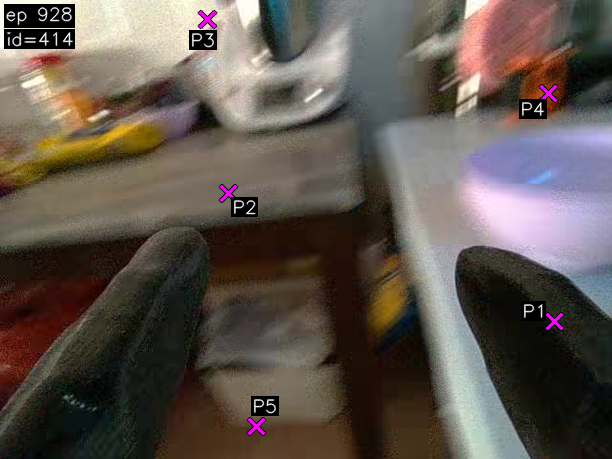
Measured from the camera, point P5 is 961 mm away.
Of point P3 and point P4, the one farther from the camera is point P3.
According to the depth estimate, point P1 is 66 mm from the camera.
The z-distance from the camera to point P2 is 493 mm.
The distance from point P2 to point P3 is 658 mm.
